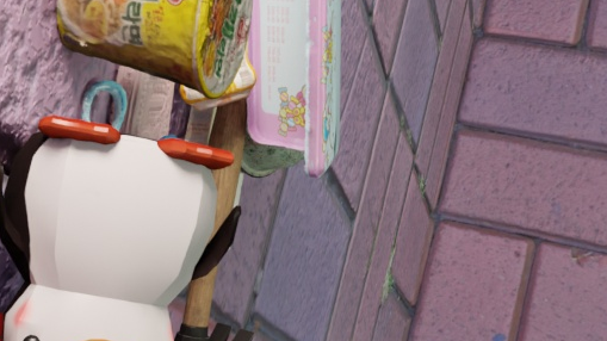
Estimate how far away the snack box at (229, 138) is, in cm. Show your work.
Edges: (210, 108), (210, 236)
Physical span ≈ 11.6 cm
Span in pixels = 236 - 108 = 128 px
Focal length ≈ 1090 px
Depth = focal length · physical span / span in pixels = 1090 · 11.6 / 128 = 98.8 cm
